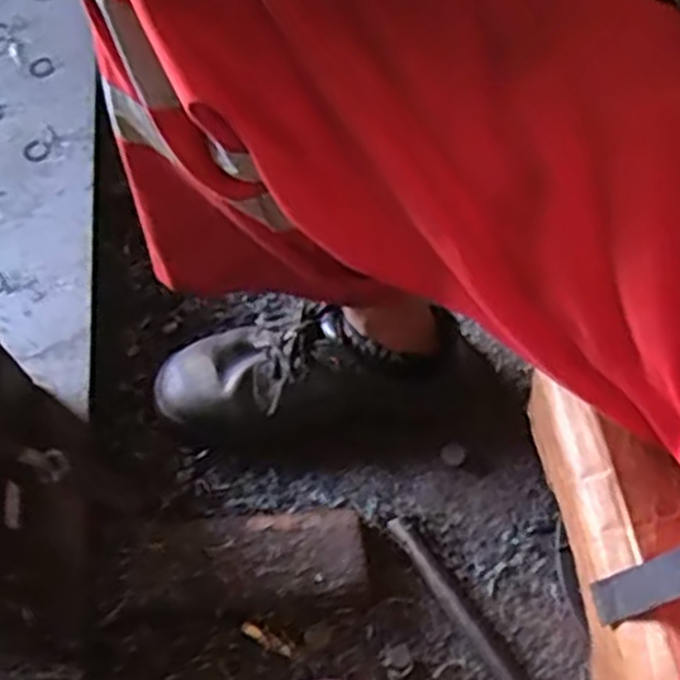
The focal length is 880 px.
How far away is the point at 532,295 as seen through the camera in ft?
1.527

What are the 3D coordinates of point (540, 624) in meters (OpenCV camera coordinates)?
(0.168, 0.240, 0.726)

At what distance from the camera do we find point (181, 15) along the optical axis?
389 millimetres

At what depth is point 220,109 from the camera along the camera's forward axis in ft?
1.383

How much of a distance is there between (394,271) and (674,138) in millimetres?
175

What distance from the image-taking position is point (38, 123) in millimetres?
883

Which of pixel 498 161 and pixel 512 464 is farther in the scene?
pixel 512 464

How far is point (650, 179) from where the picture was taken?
0.439 meters

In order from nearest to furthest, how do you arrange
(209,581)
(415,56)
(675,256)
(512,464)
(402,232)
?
1. (415,56)
2. (675,256)
3. (402,232)
4. (209,581)
5. (512,464)

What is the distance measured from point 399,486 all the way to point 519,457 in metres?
0.113

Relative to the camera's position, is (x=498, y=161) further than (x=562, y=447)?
No

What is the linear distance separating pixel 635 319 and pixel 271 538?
0.379 m

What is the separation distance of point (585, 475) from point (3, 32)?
0.758m

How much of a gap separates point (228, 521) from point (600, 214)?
0.426 meters

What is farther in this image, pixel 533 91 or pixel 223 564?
pixel 223 564

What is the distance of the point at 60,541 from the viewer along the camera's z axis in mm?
684

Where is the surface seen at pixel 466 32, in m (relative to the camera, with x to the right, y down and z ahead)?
(0.057, -0.137, 0.400)

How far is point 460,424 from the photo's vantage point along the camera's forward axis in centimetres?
79.8

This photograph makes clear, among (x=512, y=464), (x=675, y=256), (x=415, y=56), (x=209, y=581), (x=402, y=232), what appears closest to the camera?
(x=415, y=56)

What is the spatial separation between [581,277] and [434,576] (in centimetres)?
36.1

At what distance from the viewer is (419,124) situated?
16.34 inches

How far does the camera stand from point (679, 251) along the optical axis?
44.8 cm

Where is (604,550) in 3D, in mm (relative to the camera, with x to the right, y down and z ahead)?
(157, 125, 515)
